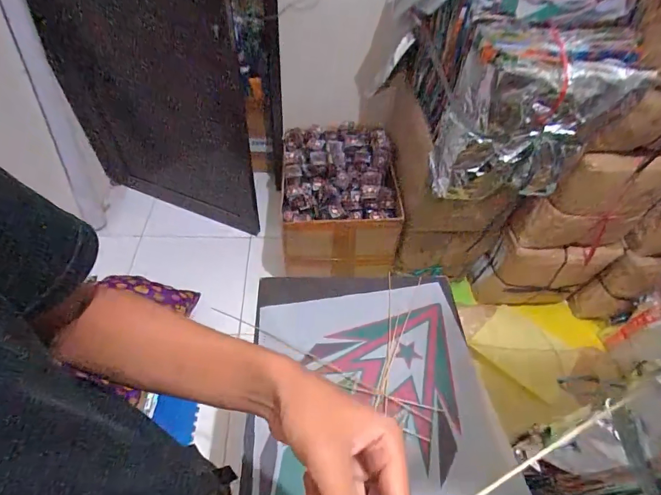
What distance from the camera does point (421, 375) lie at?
2.179 ft

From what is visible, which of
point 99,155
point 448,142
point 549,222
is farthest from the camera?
point 99,155

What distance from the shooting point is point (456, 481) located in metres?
0.565

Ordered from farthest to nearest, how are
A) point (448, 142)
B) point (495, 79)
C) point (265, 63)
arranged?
1. point (265, 63)
2. point (448, 142)
3. point (495, 79)

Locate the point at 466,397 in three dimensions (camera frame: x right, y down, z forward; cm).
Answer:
(22.8, 25.3, 63.2)

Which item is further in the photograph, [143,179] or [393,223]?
[143,179]

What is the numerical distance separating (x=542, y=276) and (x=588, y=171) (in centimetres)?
50.1

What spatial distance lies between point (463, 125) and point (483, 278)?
0.847 meters

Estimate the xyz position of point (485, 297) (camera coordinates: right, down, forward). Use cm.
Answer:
(68.8, 22.2, 166.3)

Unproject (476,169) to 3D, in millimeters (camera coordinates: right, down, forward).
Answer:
(390, -210, 1009)

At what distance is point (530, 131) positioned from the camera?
891 millimetres

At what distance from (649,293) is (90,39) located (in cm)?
218.6

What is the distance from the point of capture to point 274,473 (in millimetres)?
543

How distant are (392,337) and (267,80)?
123.2 cm

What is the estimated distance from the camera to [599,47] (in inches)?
33.00

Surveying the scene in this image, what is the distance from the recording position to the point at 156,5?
1.013 meters

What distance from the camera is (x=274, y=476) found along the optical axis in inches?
21.24

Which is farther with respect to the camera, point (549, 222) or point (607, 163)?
point (549, 222)

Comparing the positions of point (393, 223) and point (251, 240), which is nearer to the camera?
point (393, 223)

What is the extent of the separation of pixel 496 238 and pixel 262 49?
1.113m

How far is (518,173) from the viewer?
1006 millimetres

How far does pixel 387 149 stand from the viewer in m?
1.489
